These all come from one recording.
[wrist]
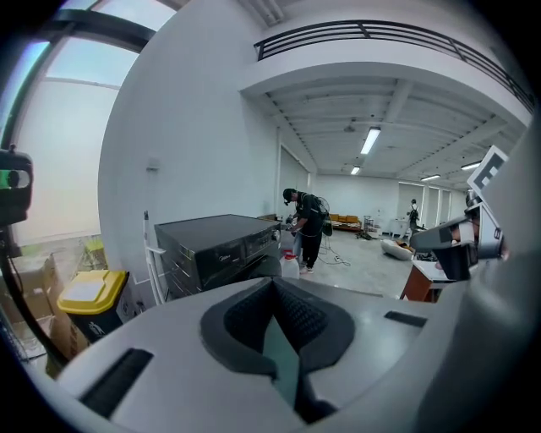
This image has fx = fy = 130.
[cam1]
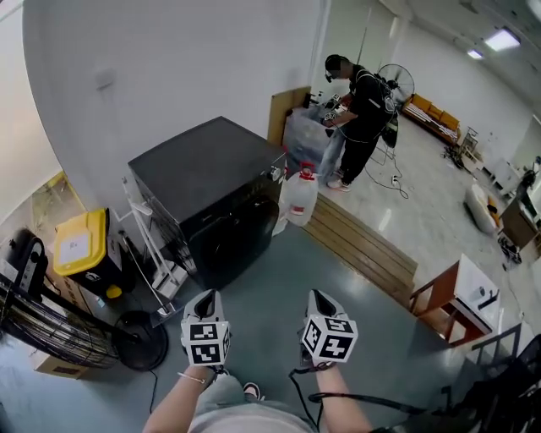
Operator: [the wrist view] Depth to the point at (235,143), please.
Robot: 1.33 m
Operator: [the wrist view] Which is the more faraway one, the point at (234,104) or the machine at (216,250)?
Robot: the point at (234,104)
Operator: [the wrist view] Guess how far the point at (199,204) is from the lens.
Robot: 1.06 m
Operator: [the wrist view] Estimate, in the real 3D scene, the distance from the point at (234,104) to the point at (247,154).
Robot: 0.64 m
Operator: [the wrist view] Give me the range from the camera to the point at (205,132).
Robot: 0.98 m
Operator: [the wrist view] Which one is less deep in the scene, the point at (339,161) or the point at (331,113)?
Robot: the point at (331,113)
